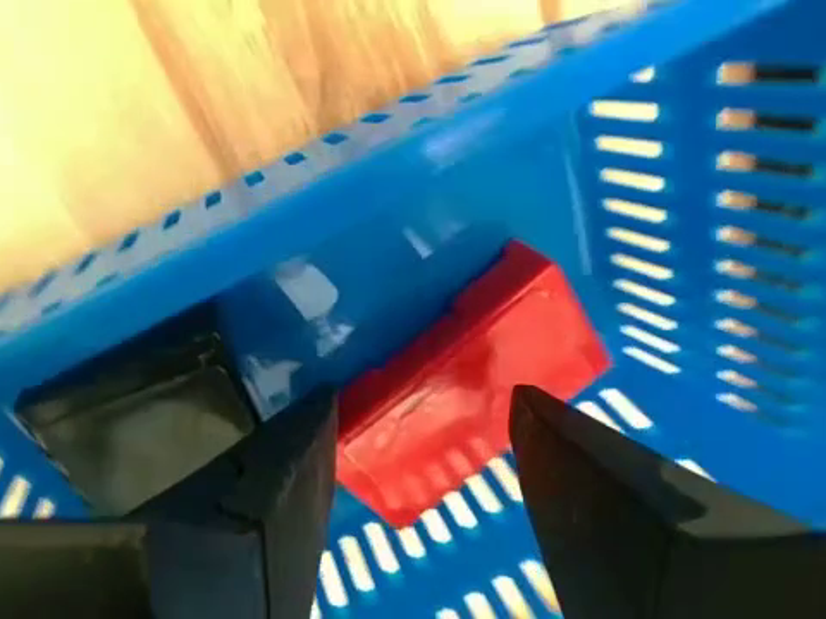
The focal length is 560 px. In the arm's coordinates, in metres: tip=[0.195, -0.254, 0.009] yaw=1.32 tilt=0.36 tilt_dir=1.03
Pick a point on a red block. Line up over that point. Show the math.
Red block: at (467, 399)
Where the gripper would land: (415, 392)
Error right in the picture ≈ 0.011 m
Error up in the picture ≈ -0.004 m
Picture right, in the arm's axes = (cos(yaw), sin(yaw)) = (cos(1.32), sin(1.32)) = (0.248, 0.969)
Picture up, in the arm's axes = (-sin(yaw), cos(yaw)) = (-0.969, 0.248)
Move = error right × picture right + error up × picture up = 0.011 × (0.248, 0.969) + (-0.004) × (-0.969, 0.248) = (0.007, 0.010) m
Goal = tip + move = (0.195, -0.254) + (0.007, 0.010) = (0.202, -0.244) m
Distance to move = √(0.007² + 0.010²) = 0.012 m
Already lined up (within 0.02 m)? 0.012 < 0.02, so yes
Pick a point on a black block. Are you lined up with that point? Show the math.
Black block: at (140, 413)
Where the gripper would land: (415, 392)
Error right in the picture ≈ -0.051 m
Error up in the picture ≈ 0.011 m, after correcting for the viewing angle (in raw pixels, the point is below the landing spot)
Picture right, in the arm's axes = (cos(yaw), sin(yaw)) = (cos(1.32), sin(1.32)) = (0.248, 0.969)
Picture up, in the arm's axes = (-sin(yaw), cos(yaw)) = (-0.969, 0.248)
Move = error right × picture right + error up × picture up = -0.051 × (0.248, 0.969) + 0.011 × (-0.969, 0.248) = (-0.023, -0.047) m
Goal = tip + move = (0.195, -0.254) + (-0.023, -0.047) = (0.172, -0.301) m
Distance to move = √((-0.023)² + (-0.047)²) = 0.052 m
Lined up (within 0.02 m)? 0.052 ≥ 0.02, so no
